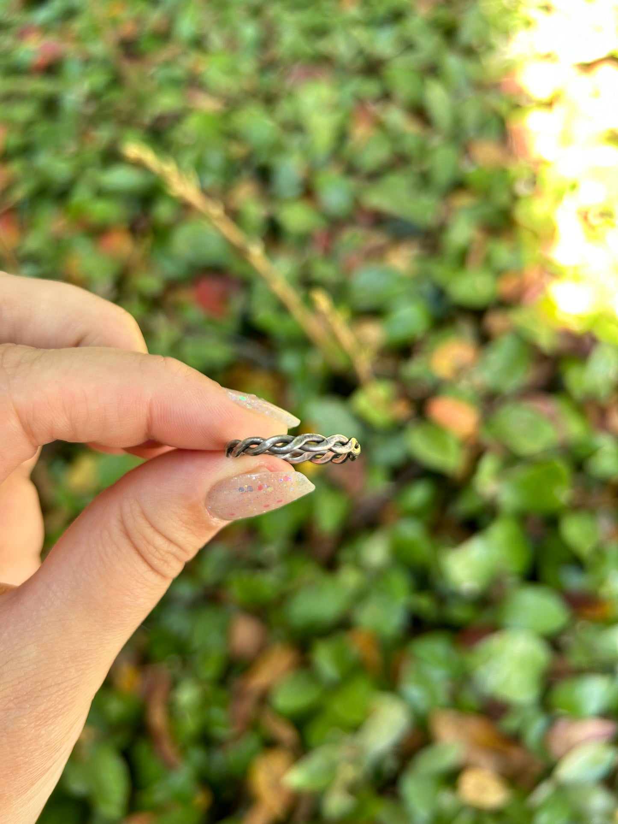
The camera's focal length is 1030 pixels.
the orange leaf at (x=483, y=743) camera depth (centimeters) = 46.1
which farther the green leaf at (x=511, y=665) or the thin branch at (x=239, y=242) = thin branch
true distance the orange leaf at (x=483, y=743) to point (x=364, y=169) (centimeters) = 33.3
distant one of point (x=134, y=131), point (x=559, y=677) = point (x=134, y=131)
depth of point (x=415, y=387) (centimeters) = 54.4
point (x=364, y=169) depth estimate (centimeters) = 61.2
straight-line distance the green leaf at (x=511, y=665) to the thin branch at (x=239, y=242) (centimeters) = 24.9
